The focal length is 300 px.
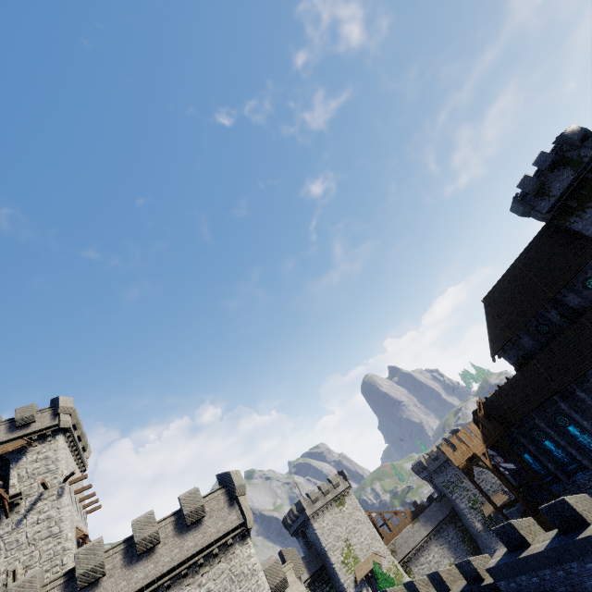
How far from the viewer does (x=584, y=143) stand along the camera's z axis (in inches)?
1002

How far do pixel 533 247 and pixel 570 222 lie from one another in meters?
4.98

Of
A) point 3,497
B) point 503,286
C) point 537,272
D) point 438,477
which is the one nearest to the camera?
point 3,497

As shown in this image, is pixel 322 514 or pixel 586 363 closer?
pixel 586 363

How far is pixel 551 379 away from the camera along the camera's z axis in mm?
28453

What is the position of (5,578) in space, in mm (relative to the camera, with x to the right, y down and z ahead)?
(-19810, 19243, 20156)

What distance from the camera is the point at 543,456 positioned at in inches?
1176

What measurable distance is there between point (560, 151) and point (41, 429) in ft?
176

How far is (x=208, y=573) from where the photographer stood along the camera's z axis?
62.0ft

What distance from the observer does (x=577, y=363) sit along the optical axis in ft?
87.1

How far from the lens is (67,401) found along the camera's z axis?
29.3 metres

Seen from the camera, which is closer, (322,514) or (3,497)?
(3,497)

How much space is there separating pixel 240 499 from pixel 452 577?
1402cm

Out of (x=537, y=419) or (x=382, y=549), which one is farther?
(x=382, y=549)

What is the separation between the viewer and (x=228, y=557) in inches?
776

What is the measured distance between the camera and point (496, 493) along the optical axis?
179 feet

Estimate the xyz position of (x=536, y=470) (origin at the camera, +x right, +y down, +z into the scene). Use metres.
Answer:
(25.11, 18.17, 30.84)

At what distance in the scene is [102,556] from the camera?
57.9 feet

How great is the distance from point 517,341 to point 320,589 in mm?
47397

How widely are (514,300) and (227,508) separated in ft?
116

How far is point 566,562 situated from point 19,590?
26.1 m

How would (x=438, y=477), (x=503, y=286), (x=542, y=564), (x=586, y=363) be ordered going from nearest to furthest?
1. (x=542, y=564)
2. (x=586, y=363)
3. (x=503, y=286)
4. (x=438, y=477)

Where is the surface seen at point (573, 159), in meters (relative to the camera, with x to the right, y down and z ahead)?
(24.61, -12.12, 26.30)
